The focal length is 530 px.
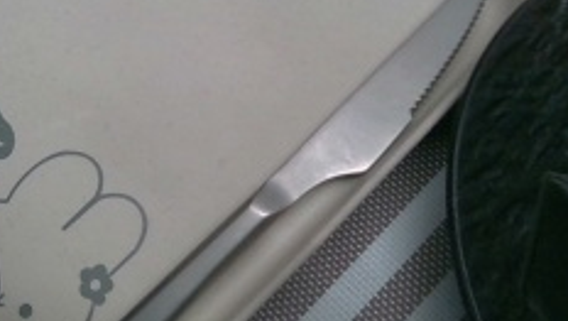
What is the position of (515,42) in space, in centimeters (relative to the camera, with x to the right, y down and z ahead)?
(7.2, -3.7, 17.9)

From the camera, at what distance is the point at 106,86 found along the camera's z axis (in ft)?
0.614

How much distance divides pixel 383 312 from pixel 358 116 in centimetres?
6.4

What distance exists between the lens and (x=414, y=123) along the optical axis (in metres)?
0.184

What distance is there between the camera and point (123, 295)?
0.537 ft

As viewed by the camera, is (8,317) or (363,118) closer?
(8,317)

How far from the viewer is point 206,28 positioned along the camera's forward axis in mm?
198

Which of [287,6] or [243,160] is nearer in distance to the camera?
[243,160]

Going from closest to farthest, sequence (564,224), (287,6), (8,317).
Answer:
(564,224), (8,317), (287,6)

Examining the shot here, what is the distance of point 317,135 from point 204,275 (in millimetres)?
60

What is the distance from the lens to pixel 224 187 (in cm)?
17.8

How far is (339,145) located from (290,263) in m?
0.042

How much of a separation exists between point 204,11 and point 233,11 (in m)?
0.011

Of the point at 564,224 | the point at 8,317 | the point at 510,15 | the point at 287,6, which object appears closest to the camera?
the point at 564,224

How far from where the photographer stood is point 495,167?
6.58 inches

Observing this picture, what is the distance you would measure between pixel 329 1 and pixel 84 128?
102mm

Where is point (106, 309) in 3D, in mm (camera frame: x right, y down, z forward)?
(-56, 47, 162)

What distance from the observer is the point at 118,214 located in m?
0.172

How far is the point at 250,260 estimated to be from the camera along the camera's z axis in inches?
6.67

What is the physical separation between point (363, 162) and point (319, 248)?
32 millimetres

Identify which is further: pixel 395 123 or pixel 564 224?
pixel 395 123

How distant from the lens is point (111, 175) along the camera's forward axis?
17.7cm

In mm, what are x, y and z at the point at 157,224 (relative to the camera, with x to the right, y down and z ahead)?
(-42, 21, 172)
